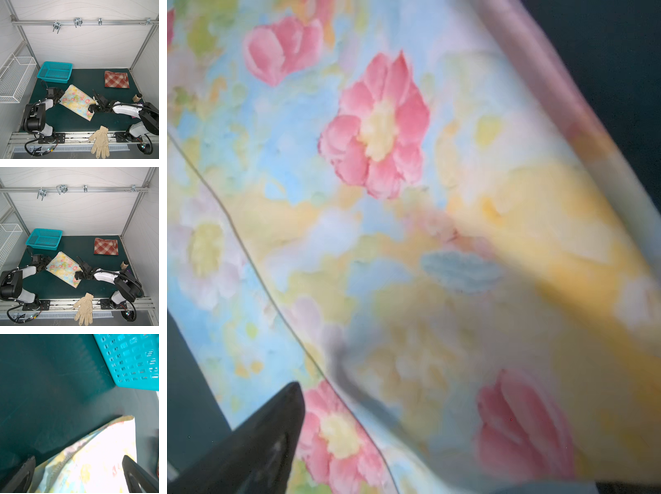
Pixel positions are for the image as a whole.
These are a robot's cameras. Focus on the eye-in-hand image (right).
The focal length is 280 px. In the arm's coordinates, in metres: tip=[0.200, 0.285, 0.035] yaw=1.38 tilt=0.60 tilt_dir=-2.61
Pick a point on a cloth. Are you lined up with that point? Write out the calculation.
Cloth: pixel (376, 192)
Going straight down, the gripper lands at: (435, 398)
Offset right in the image: about -0.017 m
Offset up in the image: about 0.066 m
Image right, in the arm's axes = (cos(yaw), sin(yaw)) = (cos(1.38), sin(1.38)) = (0.190, 0.982)
Image up, in the arm's axes = (-sin(yaw), cos(yaw)) = (-0.982, 0.190)
Move = offset right * image right + offset up * image up = -0.017 * (0.190, 0.982) + 0.066 * (-0.982, 0.190) = (-0.068, -0.004) m
New position = tip + move = (0.200, 0.285) + (-0.068, -0.004) = (0.132, 0.281) m
Length of the move = sqrt((-0.068)^2 + (-0.004)^2) = 0.068 m
Lined up (within 0.02 m)? 0.068 >= 0.02, so no
